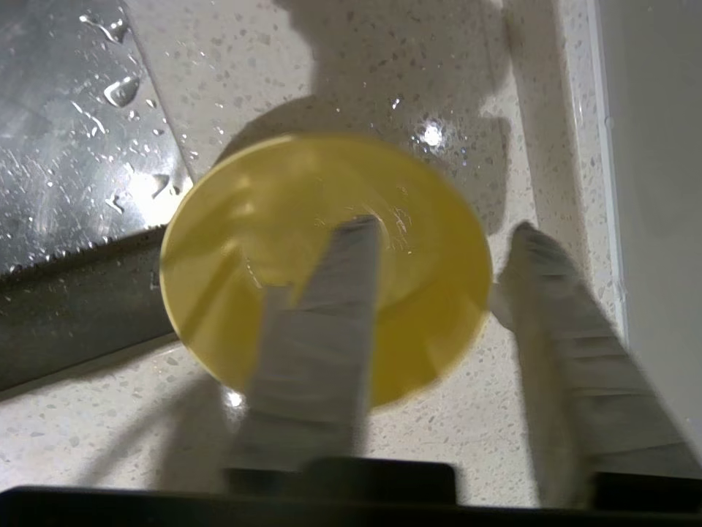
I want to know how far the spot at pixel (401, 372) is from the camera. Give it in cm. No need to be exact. 22
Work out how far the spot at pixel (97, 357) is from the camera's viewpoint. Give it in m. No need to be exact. 0.24
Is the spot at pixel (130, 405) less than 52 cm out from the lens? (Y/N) Y
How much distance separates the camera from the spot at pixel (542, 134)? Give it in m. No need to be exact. 0.23
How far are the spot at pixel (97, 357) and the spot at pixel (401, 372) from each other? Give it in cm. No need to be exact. 15
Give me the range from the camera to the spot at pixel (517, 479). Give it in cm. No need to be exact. 28
